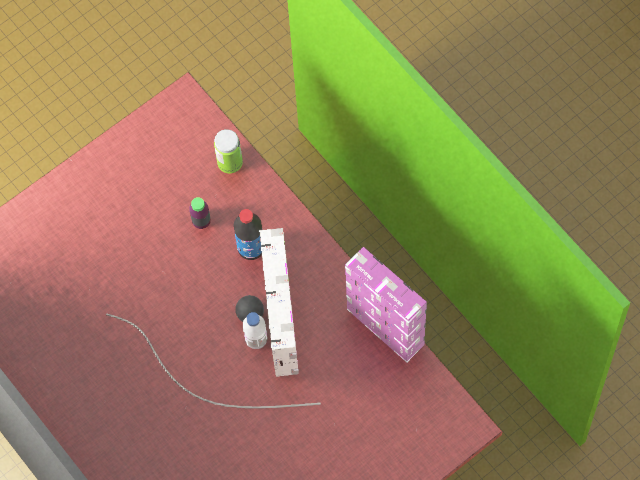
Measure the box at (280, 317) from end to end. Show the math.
Physical size ≈ 33.8 cm
Endpoints: (271, 229), (286, 374)
Size in the image = √((286 − 271)² + (374 − 229)²) = 146 px
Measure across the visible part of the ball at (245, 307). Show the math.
Physical size ≈ 6.5 cm
Endpoints: (235, 310), (262, 303)
Size in the image = √((262 − 235)² + (310 − 303)²) = 28 px
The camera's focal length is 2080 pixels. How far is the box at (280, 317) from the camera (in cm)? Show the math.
Distance = focal length × physical size / size in the image = 2080 × 33.8 / 146 = 481.5 cm
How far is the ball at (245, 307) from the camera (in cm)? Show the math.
Distance = focal length × physical size / size in the image = 2080 × 6.5 / 28 = 482.9 cm
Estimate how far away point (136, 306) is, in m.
4.900
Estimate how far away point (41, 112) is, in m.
5.968
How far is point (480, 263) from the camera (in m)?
5.256
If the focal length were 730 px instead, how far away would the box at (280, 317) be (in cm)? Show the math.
Distance = focal length × physical size / size in the image = 730 × 33.8 / 146 = 169.0 cm
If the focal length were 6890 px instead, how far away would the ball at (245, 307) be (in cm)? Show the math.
Distance = focal length × physical size / size in the image = 6890 × 6.5 / 28 = 1599.5 cm
